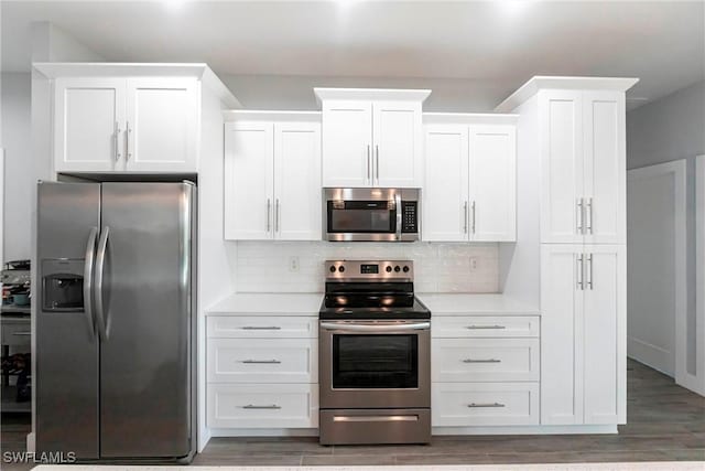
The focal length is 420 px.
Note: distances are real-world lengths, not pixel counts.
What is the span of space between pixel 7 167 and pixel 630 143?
6.05 metres

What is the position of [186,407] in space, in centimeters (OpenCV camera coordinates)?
(-99, 102, 252)

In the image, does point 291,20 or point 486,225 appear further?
point 486,225

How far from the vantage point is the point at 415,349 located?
2768 millimetres

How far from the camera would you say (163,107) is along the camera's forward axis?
8.59 feet

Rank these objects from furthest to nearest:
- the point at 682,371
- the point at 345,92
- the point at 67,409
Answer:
1. the point at 682,371
2. the point at 345,92
3. the point at 67,409

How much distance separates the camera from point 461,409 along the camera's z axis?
9.32 ft

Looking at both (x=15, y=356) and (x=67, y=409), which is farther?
(x=15, y=356)

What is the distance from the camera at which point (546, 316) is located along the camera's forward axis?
2850 mm

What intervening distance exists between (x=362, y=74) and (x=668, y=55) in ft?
7.64

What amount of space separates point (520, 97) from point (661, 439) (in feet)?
8.37

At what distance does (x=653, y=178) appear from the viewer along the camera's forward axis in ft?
14.0

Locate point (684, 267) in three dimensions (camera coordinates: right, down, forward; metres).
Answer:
(3.04, 0.29, 3.88)

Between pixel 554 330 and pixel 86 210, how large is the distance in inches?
119

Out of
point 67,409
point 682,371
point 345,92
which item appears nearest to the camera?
point 67,409

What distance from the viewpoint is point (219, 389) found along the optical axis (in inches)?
110

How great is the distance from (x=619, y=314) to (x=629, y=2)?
1.95 metres

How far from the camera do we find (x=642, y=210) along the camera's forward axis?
445cm

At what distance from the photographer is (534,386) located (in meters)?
2.84

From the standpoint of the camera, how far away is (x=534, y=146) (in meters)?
2.95

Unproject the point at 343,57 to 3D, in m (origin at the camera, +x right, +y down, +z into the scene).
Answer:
(-0.07, -1.35, 3.22)

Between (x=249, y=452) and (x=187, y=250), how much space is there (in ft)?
4.39
